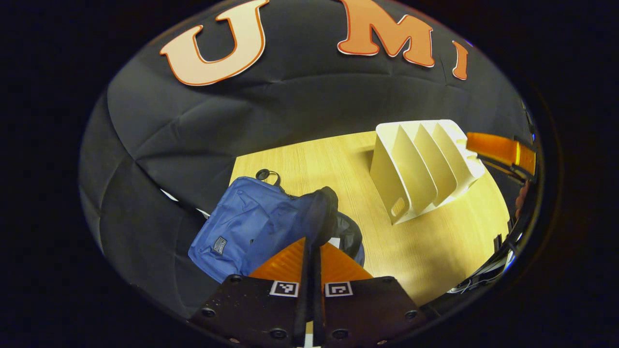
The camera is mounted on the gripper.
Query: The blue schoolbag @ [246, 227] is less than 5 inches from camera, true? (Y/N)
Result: N
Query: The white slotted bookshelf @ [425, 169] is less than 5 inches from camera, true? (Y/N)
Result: N
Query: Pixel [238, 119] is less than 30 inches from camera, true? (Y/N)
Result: Y
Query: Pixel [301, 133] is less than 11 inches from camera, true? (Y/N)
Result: N
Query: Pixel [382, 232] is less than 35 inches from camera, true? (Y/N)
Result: Y
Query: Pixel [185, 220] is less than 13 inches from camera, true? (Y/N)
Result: N
